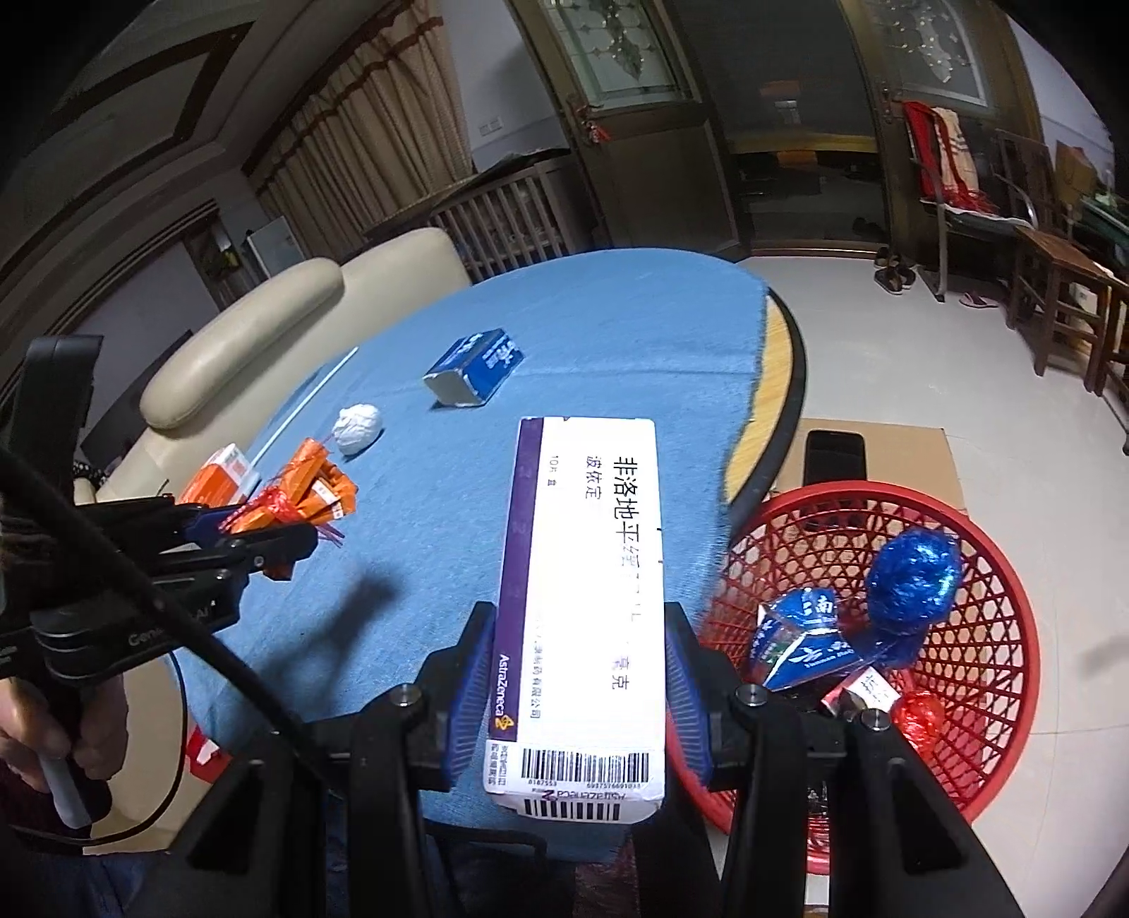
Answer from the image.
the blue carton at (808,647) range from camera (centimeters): 25.5
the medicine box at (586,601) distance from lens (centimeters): 11.0
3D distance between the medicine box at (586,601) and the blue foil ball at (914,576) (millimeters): 220
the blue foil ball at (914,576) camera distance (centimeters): 19.7
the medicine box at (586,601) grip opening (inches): 1.7
